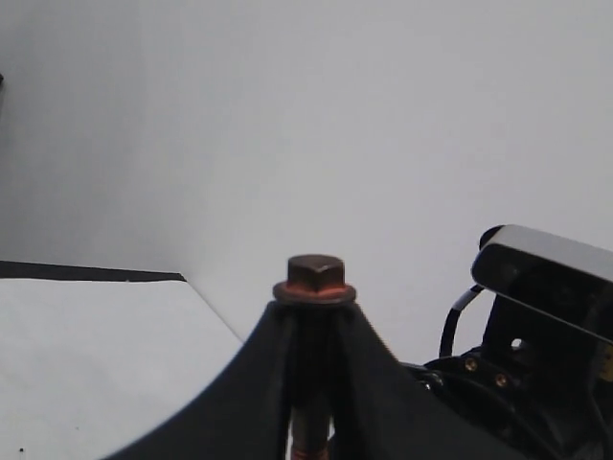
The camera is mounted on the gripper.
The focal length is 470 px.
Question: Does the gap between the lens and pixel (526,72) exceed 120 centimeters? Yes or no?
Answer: no

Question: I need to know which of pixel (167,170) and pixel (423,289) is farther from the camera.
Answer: pixel (167,170)

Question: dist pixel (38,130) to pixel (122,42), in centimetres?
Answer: 27.6 centimeters

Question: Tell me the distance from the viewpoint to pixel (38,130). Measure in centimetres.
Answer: 103.4 centimeters

